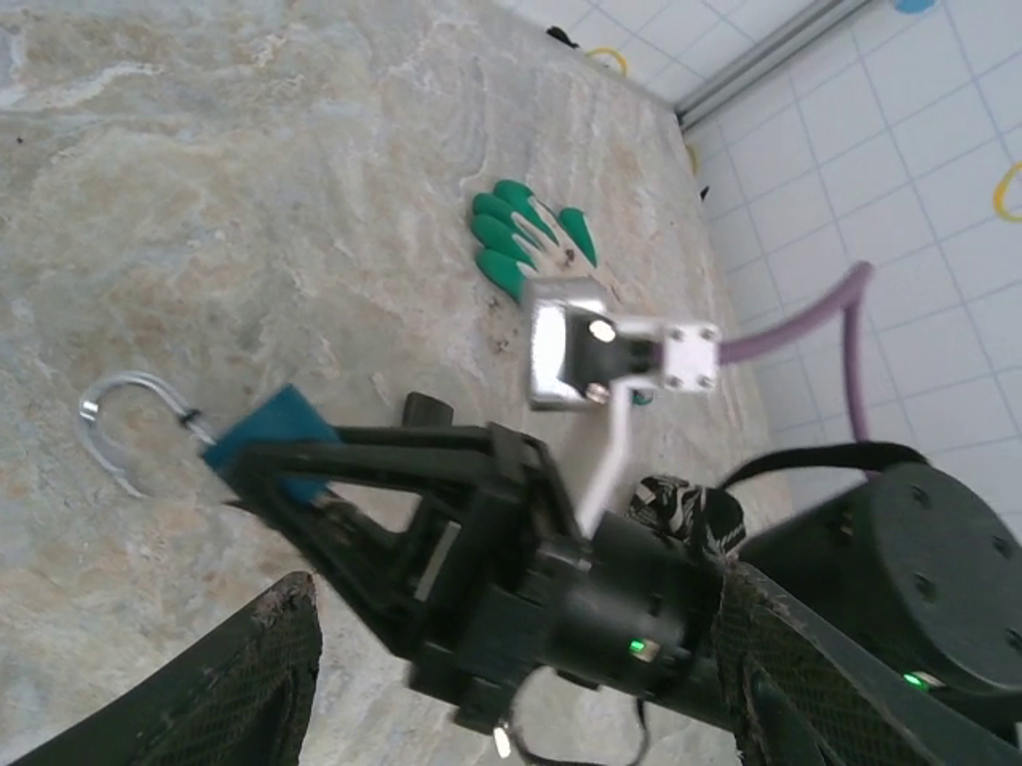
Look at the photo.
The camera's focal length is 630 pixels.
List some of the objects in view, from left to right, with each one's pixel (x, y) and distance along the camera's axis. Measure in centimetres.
1. green gardening glove: [521, 238]; 46.7 cm
2. black patterned cloth: [709, 519]; 54.2 cm

